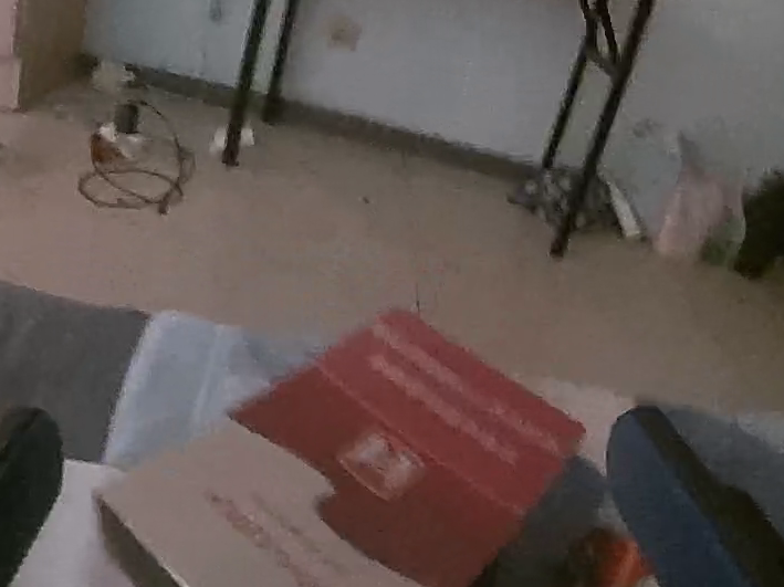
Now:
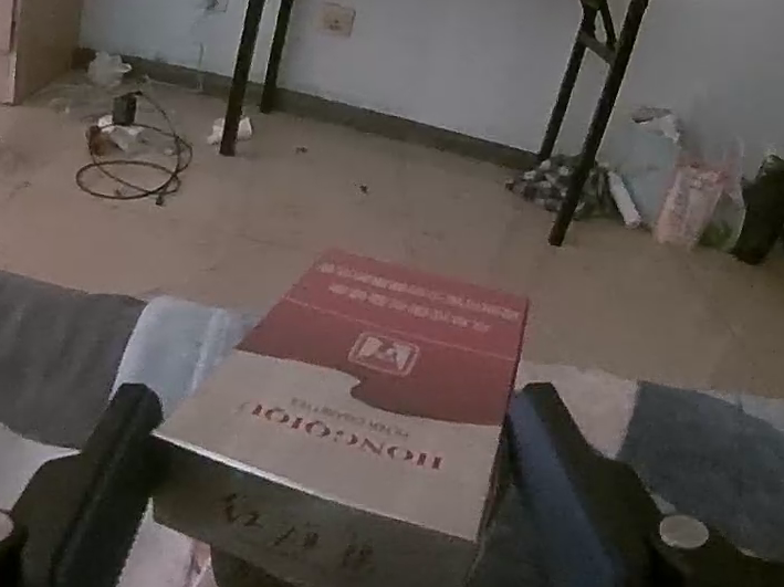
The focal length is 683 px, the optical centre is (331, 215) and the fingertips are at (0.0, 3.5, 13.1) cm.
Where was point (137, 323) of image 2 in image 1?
[142, 336]
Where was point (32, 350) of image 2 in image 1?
[40, 363]
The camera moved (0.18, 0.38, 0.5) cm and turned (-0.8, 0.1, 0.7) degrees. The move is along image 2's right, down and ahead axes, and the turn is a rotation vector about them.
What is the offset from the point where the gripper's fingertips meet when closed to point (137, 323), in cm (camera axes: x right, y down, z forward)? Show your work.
Match in image 1: (142, 336)
Lens distortion: small
Without the rotation = (142, 336) rotated by (0.8, -0.1, -0.7) degrees = (143, 329)
Disparity in x = 143 − 137 = 6 px, too small to triangulate
Depth by eye ≈ 28.5 cm
Right of the camera ≈ -8.4 cm
Down from the camera ≈ 4.7 cm
Offset = (right, down, depth) − fingertips = (-8.4, 4.7, 28.5) − (0.0, 3.5, 13.1) = (-8.4, 1.2, 15.4) cm
Between the fingers? no
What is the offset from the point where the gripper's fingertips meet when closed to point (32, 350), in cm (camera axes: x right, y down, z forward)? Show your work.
Match in image 1: (40, 363)
Lens distortion: too large to triangulate
Depth by eye ≈ 25.6 cm
Right of the camera ≈ -12.2 cm
Down from the camera ≈ 5.5 cm
Offset = (right, down, depth) − fingertips = (-12.2, 5.5, 25.6) − (0.0, 3.5, 13.1) = (-12.2, 2.0, 12.5) cm
Between the fingers? no
